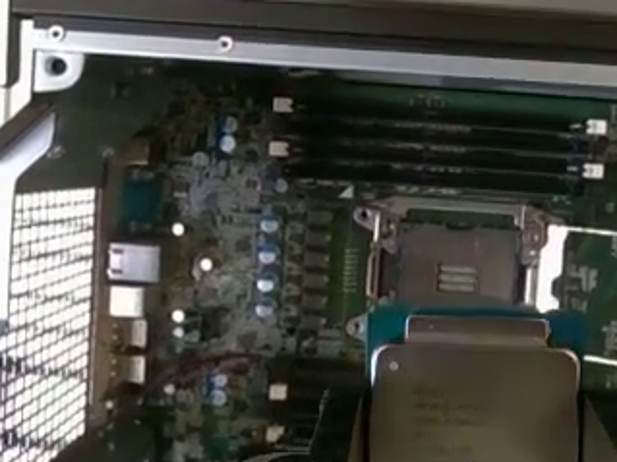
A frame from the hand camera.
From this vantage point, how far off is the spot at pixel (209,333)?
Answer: 385 mm
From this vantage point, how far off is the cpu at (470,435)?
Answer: 157 mm
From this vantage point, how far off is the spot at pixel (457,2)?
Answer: 214 mm
